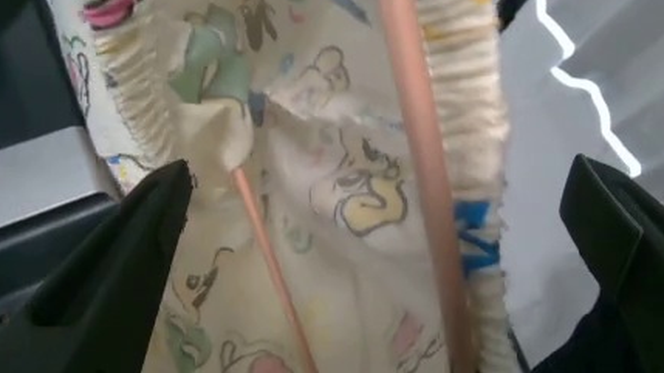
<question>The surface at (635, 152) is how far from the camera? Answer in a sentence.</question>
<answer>It's 1.46m away.</answer>
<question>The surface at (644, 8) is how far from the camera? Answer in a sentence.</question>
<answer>It's 1.32m away.</answer>
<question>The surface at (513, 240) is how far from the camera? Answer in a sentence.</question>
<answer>It's 1.29m away.</answer>
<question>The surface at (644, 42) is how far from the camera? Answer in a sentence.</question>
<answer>It's 1.37m away.</answer>
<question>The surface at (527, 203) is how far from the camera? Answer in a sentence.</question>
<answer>It's 1.35m away.</answer>
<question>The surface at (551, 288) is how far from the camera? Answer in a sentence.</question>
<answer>It's 1.27m away.</answer>
